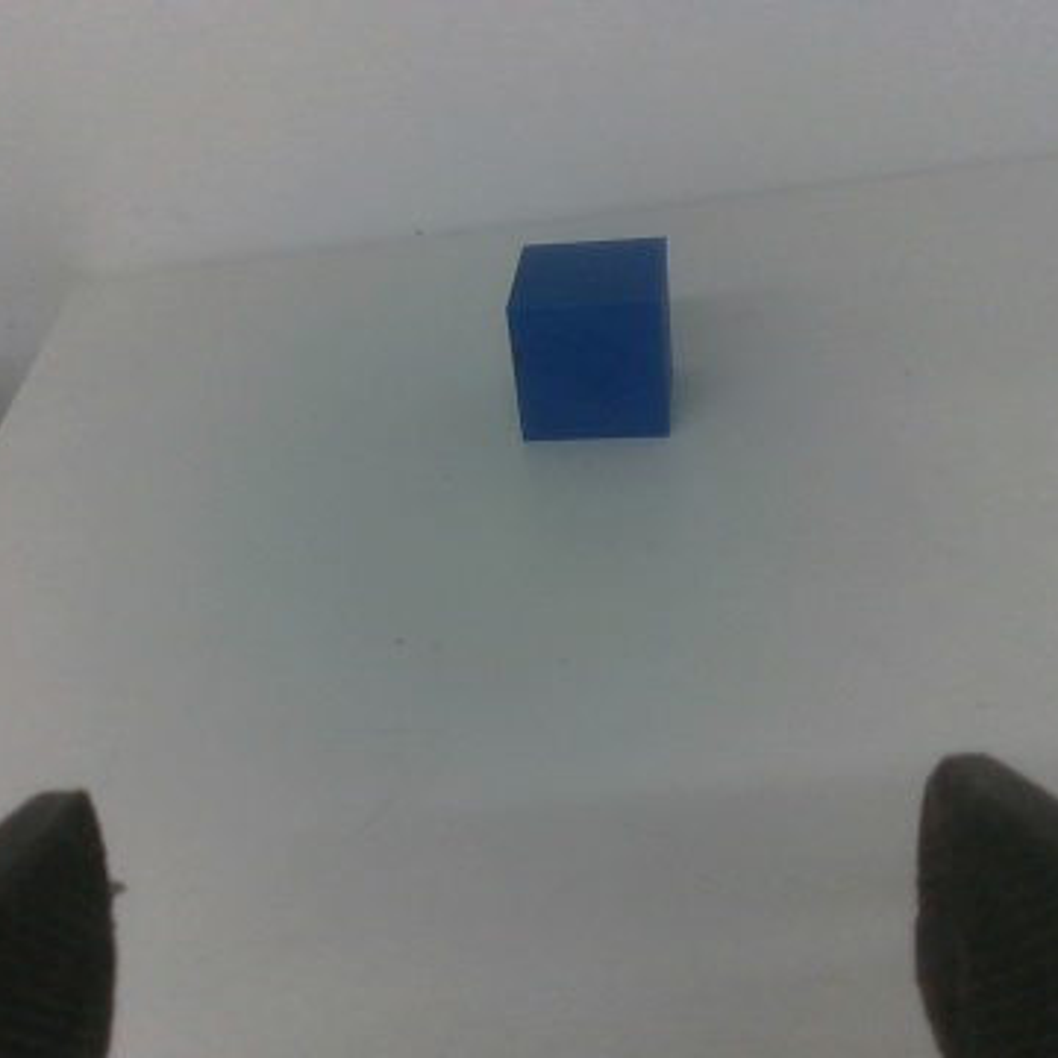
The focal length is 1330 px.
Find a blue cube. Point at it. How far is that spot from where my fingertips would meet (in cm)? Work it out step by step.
Where the fingertips would meet: at (524, 876), depth ≈ 11.9 cm
Blue cube: at (592, 336), depth ≈ 40.9 cm
Forward = object depth - fingertip depth = 40.9 - 11.9 = 29.0 cm
Right of the fingertips ≈ 3.1 cm
Down from the fingertips ≈ -9.1 cm
Distance = √(forward² + right² + down²) = √(29.0² + 3.1² + (-9.1)²) = 30.6 cm
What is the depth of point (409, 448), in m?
0.450
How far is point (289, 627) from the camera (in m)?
0.376
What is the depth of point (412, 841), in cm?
30.3
